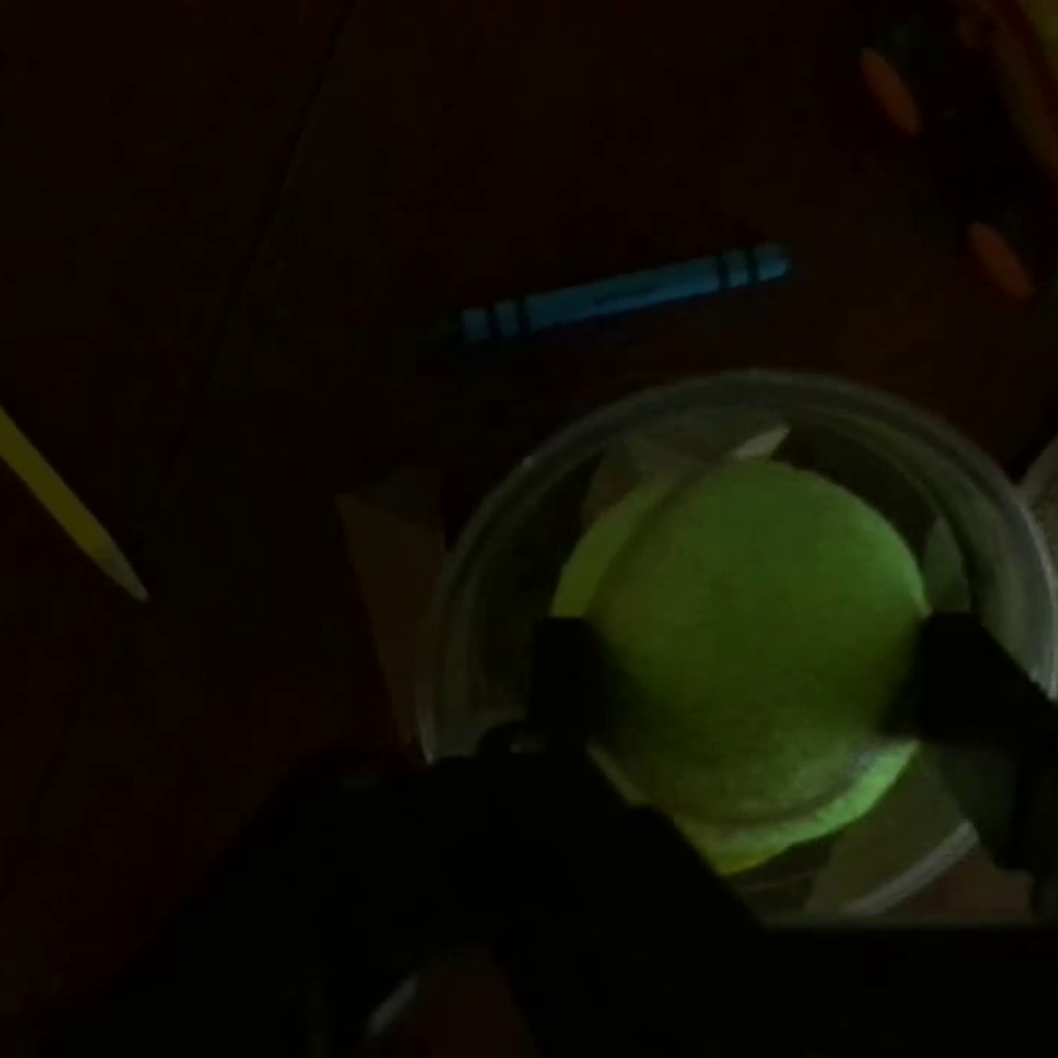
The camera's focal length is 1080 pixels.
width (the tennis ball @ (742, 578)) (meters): 0.048
